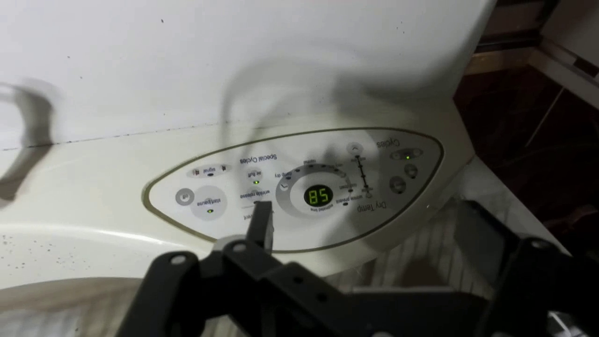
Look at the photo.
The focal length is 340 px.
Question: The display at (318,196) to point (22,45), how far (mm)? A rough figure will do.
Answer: 298

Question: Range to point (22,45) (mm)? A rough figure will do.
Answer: 282

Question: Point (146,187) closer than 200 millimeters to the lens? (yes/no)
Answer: no

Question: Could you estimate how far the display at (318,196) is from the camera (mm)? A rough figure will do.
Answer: 383

